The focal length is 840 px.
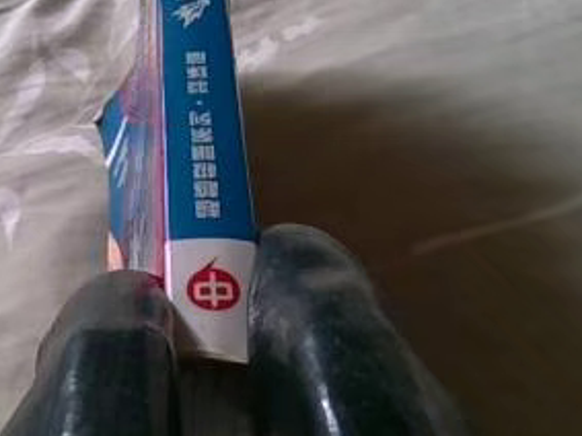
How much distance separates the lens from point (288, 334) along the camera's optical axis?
7.7 centimetres

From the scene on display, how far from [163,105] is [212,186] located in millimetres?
18

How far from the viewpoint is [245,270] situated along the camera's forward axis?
0.334 ft

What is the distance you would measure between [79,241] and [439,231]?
0.129 meters

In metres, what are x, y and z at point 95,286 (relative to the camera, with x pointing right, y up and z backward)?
(-0.022, -0.008, -0.090)

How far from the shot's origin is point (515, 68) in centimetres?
25.5

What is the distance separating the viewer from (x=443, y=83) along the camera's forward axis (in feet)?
0.862

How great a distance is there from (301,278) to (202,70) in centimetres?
5.2

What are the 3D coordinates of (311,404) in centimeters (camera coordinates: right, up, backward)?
(0.1, -1.5, -6.7)

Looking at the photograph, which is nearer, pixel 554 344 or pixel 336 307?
pixel 336 307

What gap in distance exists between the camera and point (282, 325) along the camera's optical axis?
0.080 meters

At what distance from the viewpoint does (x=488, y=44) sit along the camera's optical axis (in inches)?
10.40

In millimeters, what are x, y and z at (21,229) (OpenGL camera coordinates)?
(-103, -4, -302)

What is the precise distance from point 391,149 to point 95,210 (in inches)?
4.33

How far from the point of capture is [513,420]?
0.663ft

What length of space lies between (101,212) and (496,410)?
0.155 m

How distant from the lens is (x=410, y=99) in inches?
10.39

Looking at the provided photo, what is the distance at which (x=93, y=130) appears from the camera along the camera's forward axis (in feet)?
1.036

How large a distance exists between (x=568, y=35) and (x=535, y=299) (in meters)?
0.086
